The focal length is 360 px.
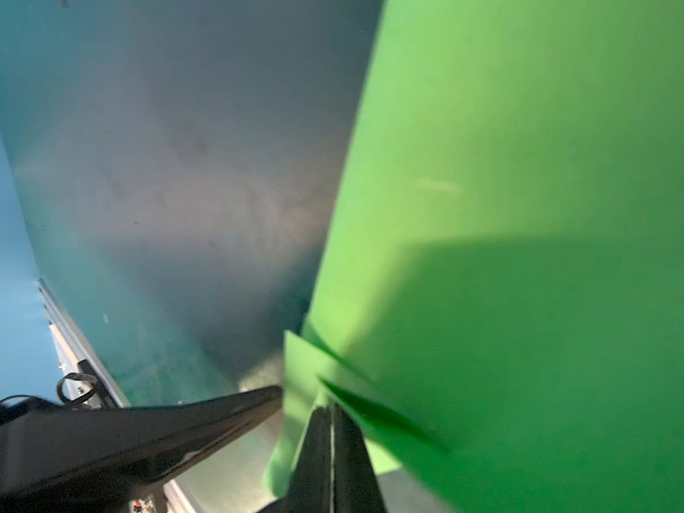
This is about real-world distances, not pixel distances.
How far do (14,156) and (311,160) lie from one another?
19.77 inches

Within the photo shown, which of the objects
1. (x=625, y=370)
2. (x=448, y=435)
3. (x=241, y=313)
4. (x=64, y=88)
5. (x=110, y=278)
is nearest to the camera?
(x=625, y=370)

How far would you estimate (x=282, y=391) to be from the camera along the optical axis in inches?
5.45

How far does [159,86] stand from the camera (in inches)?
5.28

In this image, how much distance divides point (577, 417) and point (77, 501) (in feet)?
0.480

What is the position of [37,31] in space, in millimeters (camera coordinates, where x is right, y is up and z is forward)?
(-202, 139, 216)

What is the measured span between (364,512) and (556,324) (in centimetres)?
4.7

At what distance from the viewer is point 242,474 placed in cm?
20.1

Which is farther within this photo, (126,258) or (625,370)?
(126,258)

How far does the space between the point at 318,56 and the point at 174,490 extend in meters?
0.353

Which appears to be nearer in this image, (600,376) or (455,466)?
(600,376)

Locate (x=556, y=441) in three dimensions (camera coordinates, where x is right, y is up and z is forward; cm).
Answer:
(4.2, -3.4, 7.8)

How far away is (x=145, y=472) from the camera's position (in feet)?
0.440

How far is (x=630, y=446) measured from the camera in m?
0.070

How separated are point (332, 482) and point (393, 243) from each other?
4.8cm

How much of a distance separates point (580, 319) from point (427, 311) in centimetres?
3.0

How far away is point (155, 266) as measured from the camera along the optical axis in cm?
19.5

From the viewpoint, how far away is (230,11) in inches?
3.82

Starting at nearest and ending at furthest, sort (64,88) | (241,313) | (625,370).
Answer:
(625,370)
(241,313)
(64,88)

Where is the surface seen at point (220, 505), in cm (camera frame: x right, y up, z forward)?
(-7.9, -14.8, 24.2)

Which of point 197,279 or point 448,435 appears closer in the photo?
point 448,435

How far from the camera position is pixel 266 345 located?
0.143 meters

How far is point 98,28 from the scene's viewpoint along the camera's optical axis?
6.08 inches
